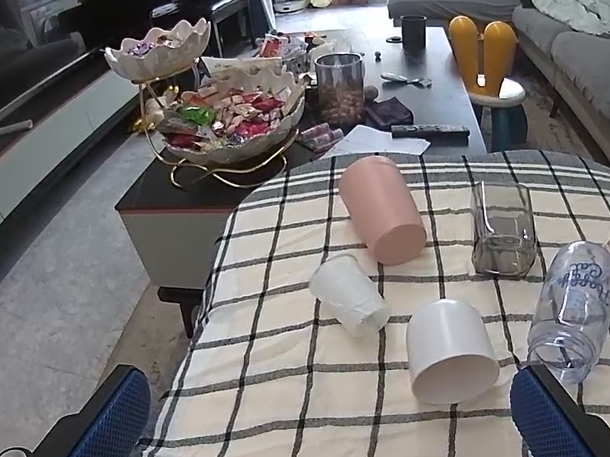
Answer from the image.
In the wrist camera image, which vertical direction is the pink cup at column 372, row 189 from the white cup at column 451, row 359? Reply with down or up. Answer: Up
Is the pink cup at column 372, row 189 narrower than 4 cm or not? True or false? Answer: False
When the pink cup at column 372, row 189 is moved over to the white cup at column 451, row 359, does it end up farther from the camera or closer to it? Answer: Closer
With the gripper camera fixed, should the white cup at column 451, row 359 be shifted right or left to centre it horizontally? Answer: Left
